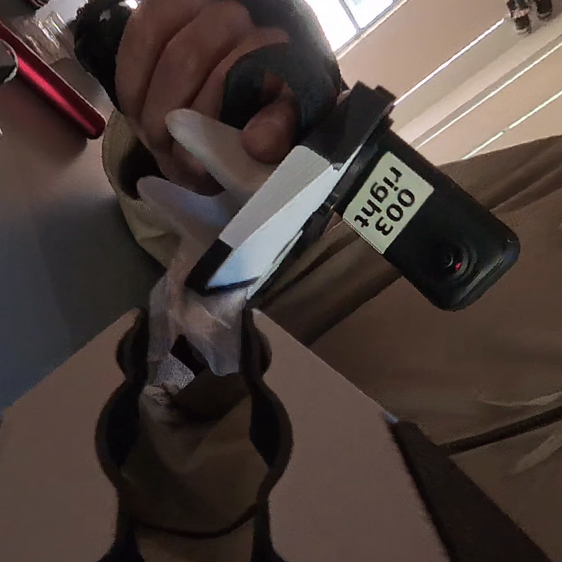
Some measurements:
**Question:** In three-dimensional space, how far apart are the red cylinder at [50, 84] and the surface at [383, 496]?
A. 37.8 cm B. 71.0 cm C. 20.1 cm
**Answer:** A

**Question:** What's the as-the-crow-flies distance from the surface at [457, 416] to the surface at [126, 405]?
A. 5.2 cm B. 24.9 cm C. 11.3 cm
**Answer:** B

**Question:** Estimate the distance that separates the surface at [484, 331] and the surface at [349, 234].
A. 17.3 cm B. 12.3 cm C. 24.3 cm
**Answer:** B

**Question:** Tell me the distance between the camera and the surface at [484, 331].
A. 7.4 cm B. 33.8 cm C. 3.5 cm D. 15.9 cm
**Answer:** B

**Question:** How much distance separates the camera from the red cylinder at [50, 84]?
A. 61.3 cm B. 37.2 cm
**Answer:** B

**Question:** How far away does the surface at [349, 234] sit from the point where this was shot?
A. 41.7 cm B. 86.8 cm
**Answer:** A

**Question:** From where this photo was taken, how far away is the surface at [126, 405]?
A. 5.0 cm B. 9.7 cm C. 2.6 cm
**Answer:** B

